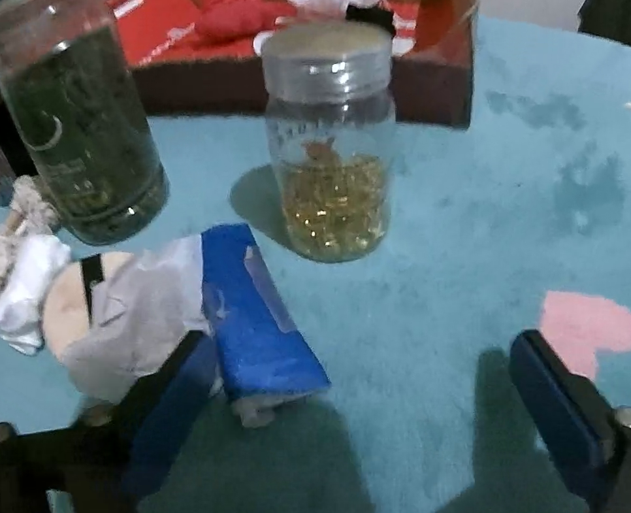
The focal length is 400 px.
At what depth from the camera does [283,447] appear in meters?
0.109

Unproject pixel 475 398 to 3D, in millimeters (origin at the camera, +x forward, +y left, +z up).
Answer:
(111, -48, -44)

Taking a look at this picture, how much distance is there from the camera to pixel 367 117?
0.113m

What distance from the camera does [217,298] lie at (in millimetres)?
126

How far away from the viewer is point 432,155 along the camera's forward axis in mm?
188

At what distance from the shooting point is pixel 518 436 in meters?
0.100

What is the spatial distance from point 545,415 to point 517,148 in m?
0.154

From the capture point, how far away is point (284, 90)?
0.107m

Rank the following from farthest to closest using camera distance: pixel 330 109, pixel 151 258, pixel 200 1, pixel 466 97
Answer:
pixel 200 1, pixel 466 97, pixel 151 258, pixel 330 109

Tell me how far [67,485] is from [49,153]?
0.420 feet

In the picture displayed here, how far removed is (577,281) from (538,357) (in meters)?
0.066

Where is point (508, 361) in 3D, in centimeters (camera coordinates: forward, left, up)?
(11.7, -6.2, -3.5)

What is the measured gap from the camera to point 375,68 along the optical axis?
4.07 inches

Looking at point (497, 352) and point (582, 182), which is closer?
point (497, 352)

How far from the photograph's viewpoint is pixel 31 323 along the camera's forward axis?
0.127 metres

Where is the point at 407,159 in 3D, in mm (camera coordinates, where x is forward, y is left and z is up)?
(188, -45, 48)

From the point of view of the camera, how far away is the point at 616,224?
0.480ft

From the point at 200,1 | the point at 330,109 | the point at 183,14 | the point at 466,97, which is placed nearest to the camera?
the point at 330,109

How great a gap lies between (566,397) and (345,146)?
0.300ft

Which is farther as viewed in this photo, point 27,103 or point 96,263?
point 96,263

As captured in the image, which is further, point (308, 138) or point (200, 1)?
point (200, 1)

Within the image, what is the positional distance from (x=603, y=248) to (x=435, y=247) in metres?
0.077

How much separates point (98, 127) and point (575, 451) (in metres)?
0.180
